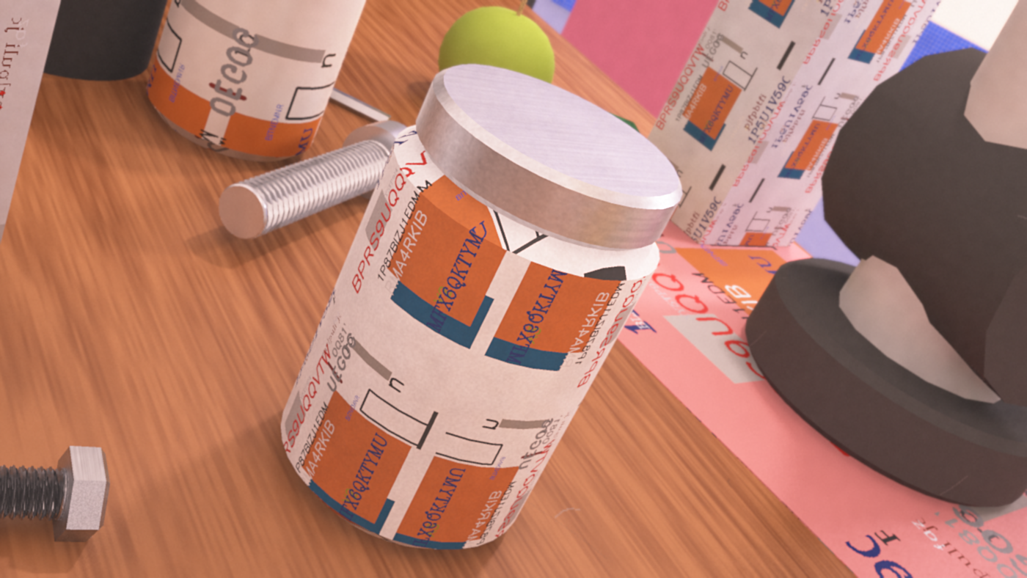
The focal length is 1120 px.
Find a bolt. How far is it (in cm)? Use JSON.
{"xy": [309, 183], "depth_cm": 39.8}
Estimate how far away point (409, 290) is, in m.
0.26
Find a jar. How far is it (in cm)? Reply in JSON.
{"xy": [475, 307], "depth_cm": 25.4}
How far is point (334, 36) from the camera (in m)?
0.43
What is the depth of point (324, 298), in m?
0.38
